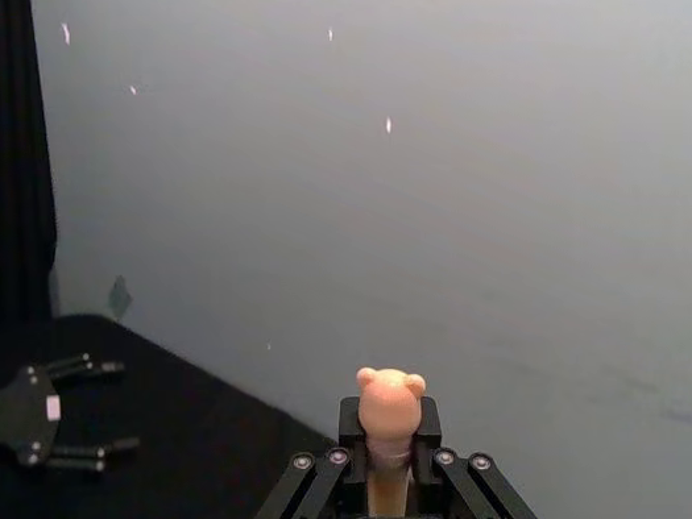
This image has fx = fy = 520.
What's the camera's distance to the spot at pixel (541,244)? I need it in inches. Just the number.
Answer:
16.9
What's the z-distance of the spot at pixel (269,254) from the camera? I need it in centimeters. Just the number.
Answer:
62.6
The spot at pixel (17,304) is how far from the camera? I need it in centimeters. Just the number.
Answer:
92.7
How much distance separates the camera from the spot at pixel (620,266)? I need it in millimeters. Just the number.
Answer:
396
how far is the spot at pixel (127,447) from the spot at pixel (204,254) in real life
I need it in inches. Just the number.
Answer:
13.5
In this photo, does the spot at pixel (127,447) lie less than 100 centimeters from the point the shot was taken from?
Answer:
yep
